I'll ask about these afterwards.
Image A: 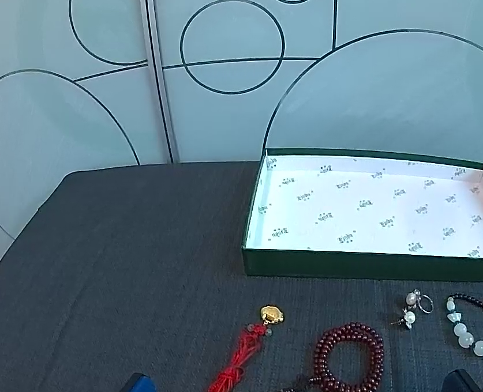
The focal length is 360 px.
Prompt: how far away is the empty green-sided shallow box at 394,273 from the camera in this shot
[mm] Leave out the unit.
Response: 310

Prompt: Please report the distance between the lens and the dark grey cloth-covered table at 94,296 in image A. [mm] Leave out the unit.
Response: 343

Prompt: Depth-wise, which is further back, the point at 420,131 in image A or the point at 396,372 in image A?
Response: point at 420,131 in image A

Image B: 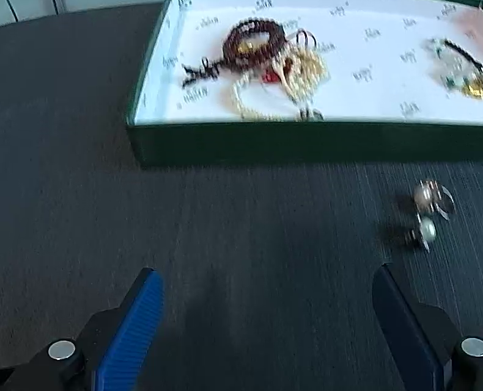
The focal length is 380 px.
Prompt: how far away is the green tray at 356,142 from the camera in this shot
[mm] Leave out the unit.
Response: 199

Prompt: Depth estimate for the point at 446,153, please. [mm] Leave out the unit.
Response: 207

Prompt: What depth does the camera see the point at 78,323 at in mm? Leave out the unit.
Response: 159

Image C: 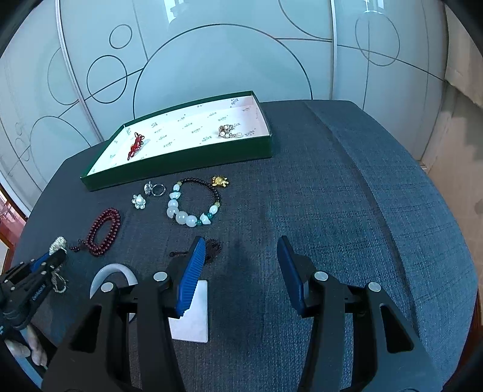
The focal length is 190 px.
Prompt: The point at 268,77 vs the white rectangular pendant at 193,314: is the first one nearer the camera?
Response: no

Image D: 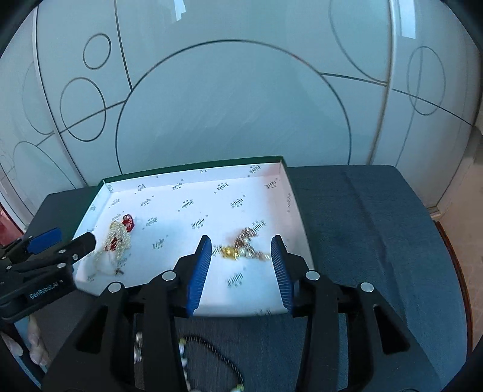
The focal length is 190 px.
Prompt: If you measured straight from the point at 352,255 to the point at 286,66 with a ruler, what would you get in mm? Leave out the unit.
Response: 276

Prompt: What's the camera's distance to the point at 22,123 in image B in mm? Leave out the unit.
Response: 244

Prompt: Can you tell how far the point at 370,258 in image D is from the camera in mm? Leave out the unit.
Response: 173

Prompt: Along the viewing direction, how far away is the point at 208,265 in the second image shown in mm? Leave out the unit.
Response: 178

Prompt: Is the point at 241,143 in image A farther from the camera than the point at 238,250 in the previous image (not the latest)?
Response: yes

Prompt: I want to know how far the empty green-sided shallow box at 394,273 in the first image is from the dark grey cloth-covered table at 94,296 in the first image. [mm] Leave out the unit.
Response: 308

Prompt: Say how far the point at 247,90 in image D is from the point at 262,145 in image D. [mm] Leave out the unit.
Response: 106

